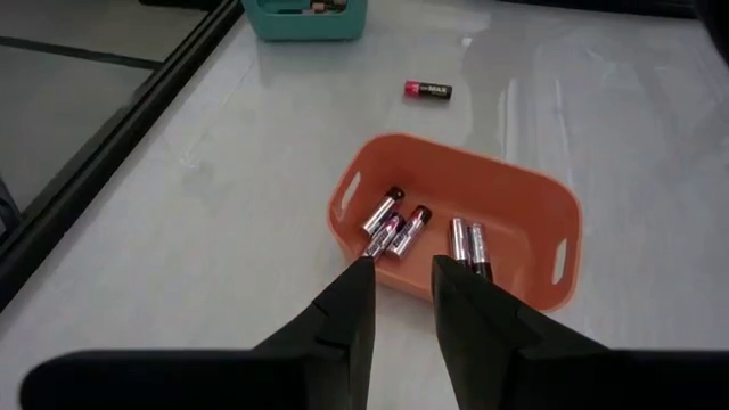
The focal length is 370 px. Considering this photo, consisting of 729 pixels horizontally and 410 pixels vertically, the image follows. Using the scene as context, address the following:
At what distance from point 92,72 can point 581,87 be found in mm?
2158

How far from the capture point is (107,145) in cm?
33.4

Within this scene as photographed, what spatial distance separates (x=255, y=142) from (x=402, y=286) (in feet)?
0.671

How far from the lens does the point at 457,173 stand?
27.8 centimetres

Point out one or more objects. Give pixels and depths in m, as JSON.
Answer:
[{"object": "red-orange tray", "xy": [518, 194], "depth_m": 0.267}]

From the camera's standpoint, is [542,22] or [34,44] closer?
[542,22]

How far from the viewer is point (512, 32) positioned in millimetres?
461

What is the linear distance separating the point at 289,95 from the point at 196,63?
4.96 inches

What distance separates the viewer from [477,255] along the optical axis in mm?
270

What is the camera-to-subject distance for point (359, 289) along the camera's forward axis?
8.1 centimetres

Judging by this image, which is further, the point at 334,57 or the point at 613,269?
the point at 334,57

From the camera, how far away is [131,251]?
285mm

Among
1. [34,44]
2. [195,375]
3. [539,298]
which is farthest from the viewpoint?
[34,44]

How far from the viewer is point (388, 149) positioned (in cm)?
28.0

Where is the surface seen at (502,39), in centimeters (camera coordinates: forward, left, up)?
(45.1, -16.7, 20.8)

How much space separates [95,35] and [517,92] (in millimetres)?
2394

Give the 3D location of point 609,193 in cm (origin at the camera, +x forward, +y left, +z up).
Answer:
(31.8, -21.1, 1.3)

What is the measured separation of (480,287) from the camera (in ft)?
0.269
